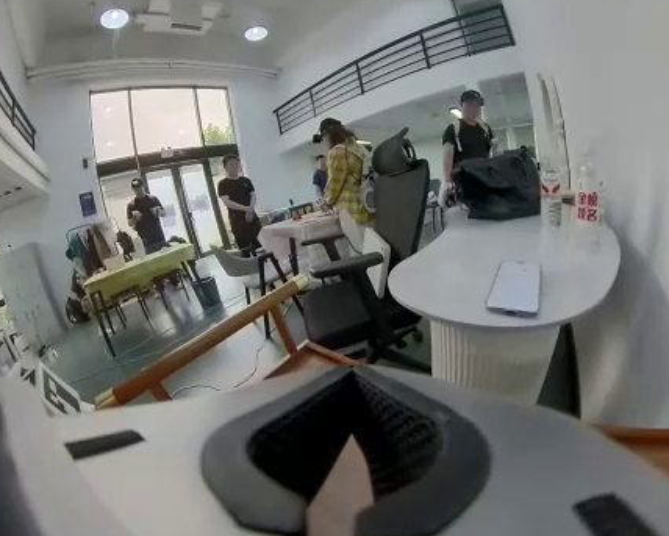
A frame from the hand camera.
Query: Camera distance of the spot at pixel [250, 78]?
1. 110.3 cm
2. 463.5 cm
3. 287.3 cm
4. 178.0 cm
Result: 2.
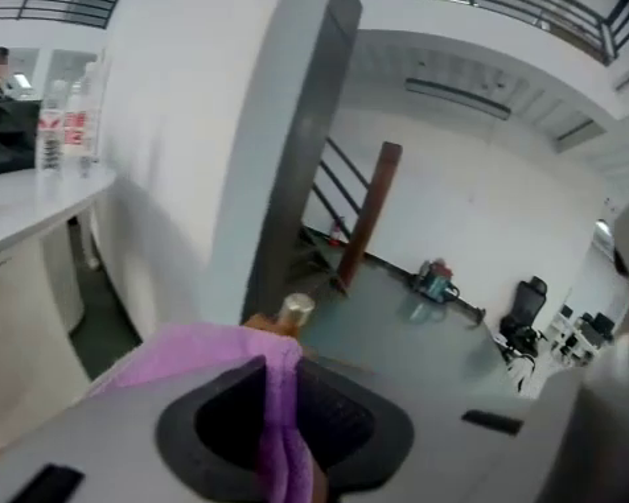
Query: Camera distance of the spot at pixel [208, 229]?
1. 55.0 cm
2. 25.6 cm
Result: 2.
